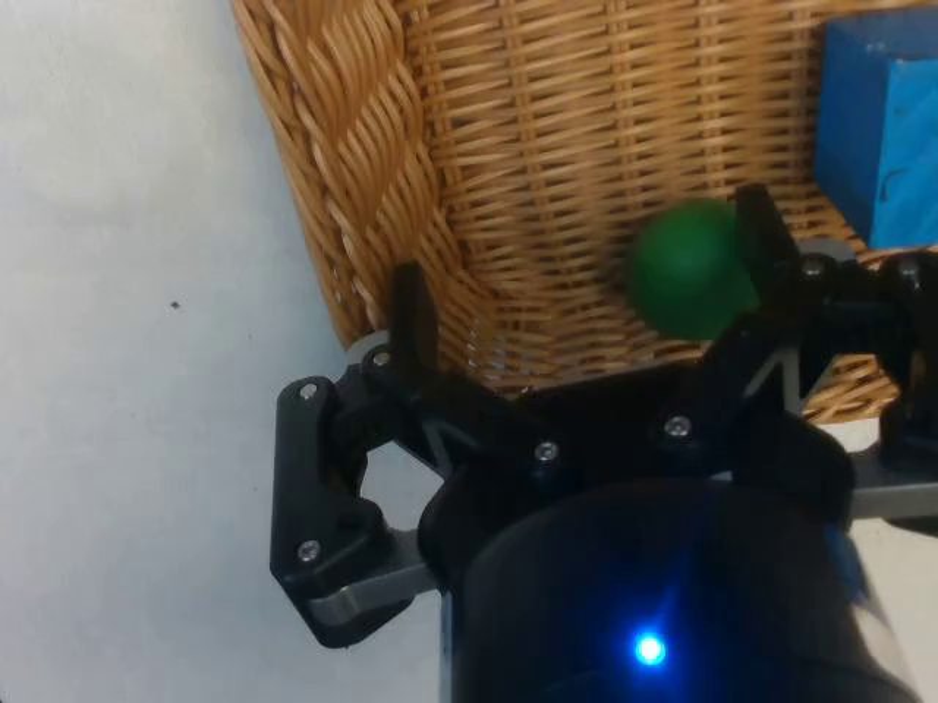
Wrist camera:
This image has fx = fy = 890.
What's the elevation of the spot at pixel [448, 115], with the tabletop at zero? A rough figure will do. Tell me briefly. The spot at pixel [448, 115] is 2 cm above the tabletop.
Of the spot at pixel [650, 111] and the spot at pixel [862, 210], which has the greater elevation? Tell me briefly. The one that's higher is the spot at pixel [862, 210].
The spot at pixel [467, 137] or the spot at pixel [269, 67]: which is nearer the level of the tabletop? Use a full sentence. Of the spot at pixel [467, 137] and the spot at pixel [269, 67], the spot at pixel [467, 137] is lower.
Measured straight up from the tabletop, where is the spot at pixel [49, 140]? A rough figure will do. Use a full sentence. Measured up from the tabletop, the spot at pixel [49, 140] is at 0 cm.
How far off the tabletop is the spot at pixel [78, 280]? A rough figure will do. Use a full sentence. Measured up from the tabletop, the spot at pixel [78, 280] is at 0 cm.
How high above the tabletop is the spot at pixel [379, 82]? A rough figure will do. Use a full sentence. Relative to the tabletop, the height of the spot at pixel [379, 82] is 3 cm.
